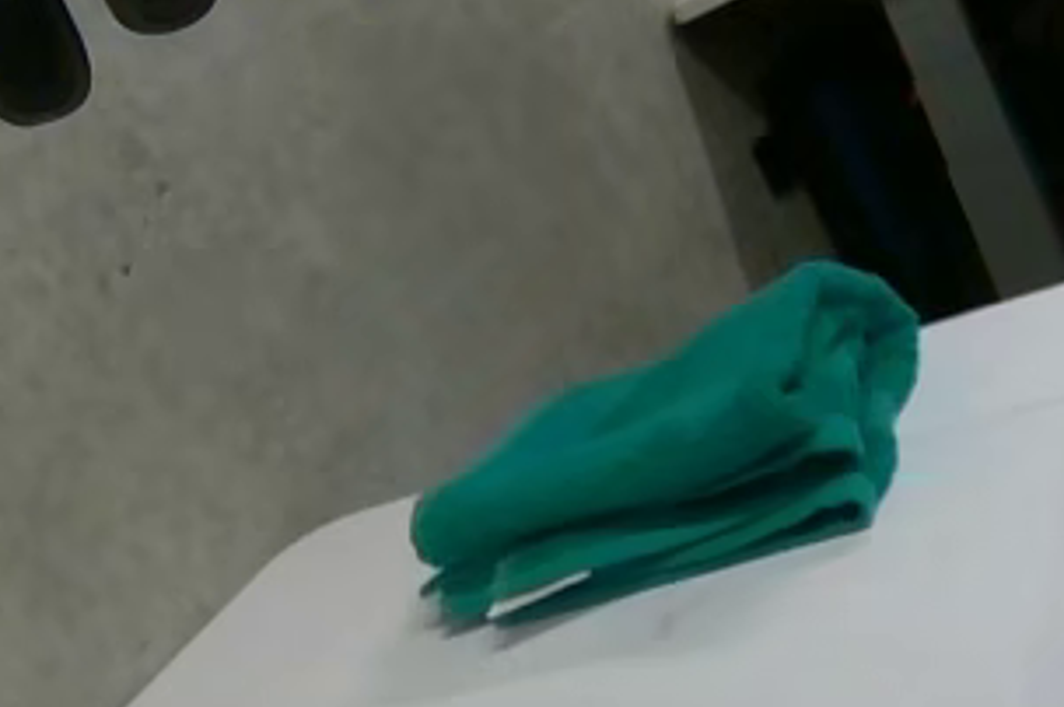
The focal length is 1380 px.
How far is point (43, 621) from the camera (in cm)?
76.5
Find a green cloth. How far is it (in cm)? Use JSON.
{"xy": [673, 456], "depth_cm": 54.9}
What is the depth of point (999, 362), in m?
0.61
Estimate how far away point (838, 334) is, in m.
0.57
